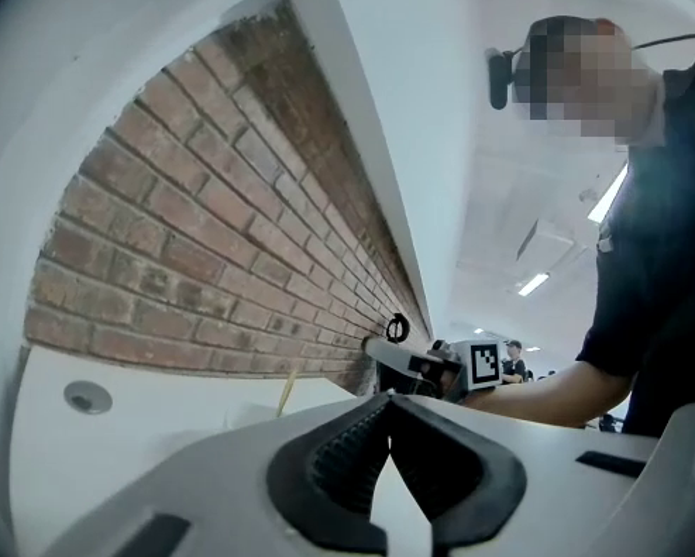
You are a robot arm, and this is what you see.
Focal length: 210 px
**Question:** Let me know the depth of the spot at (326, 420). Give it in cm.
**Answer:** 8.0 cm.

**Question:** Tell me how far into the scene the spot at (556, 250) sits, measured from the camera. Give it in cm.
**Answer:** 218.4 cm.

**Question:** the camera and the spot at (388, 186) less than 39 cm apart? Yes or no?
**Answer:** No.

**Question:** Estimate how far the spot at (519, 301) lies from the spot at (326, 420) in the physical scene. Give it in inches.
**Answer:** 215.5 in.

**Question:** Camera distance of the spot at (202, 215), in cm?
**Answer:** 34.9 cm.

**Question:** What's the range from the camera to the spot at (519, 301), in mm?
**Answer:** 3885 mm.

